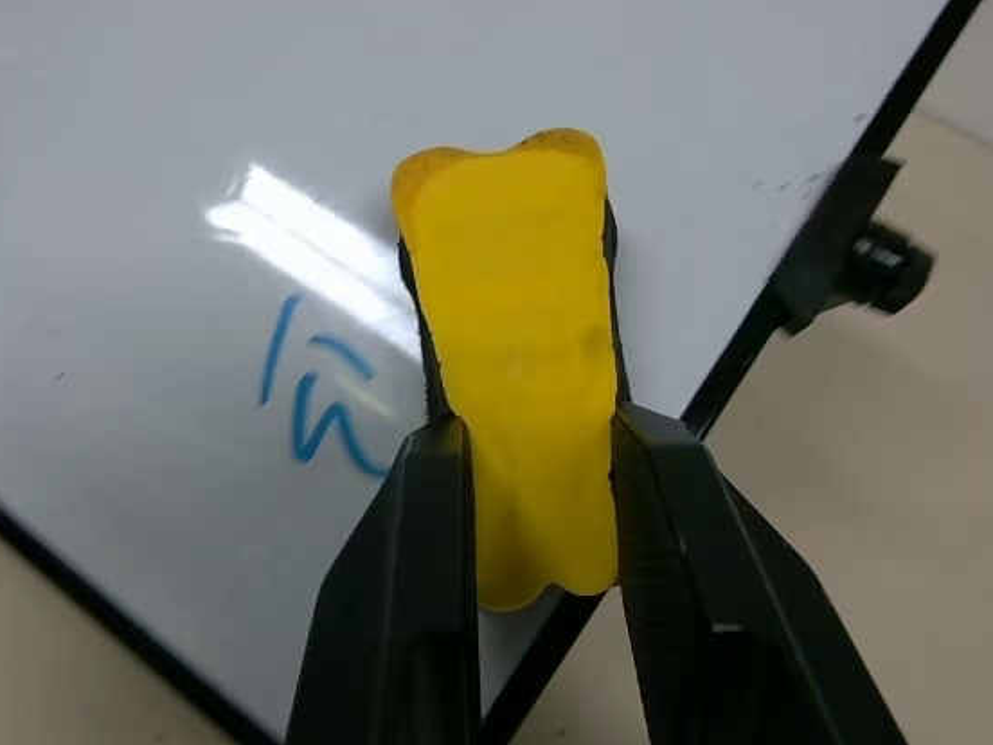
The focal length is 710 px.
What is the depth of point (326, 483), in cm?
12.9
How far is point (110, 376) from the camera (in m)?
0.136
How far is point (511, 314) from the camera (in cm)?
10.5
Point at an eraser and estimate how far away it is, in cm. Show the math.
Location: (520, 398)
Opposite edges: (494, 152), (552, 583)
Apparent span = √((552 − 494)² + (583 − 152)²) = 435 px
Physical span ≈ 6.5 cm
Depth = focal length × physical span ÷ apparent span = 710 × 6.5 ÷ 435 = 10.6 cm
